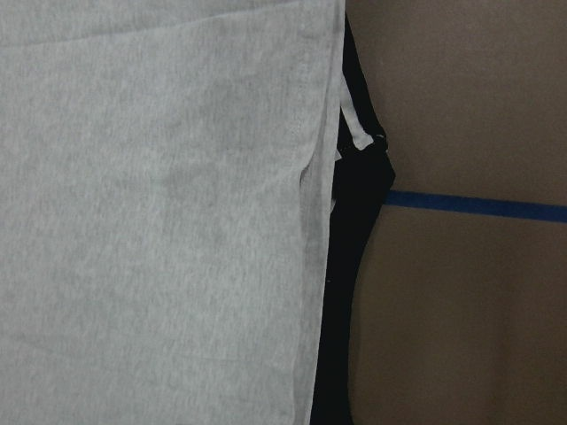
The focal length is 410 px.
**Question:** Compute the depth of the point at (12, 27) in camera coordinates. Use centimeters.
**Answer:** about 32.3cm

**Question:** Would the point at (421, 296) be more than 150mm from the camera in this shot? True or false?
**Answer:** true

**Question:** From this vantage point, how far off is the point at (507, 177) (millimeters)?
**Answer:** about 250mm

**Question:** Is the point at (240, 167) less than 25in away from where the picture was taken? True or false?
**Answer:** true

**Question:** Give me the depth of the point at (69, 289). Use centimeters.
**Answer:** about 29.7cm

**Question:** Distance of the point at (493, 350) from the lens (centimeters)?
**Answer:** about 24.5cm

